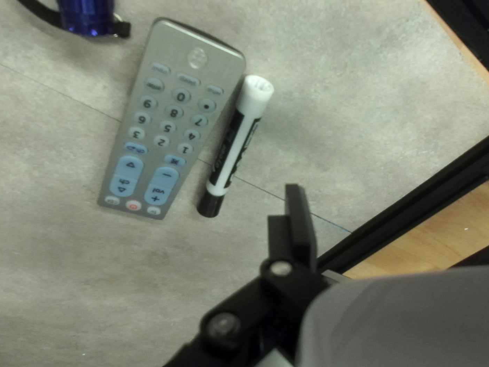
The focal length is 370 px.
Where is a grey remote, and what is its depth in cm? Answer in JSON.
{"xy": [191, 68], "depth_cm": 18.9}
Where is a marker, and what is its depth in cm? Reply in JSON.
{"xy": [256, 93], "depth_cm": 21.6}
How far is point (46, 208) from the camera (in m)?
0.294
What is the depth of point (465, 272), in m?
0.082
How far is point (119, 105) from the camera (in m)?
0.233
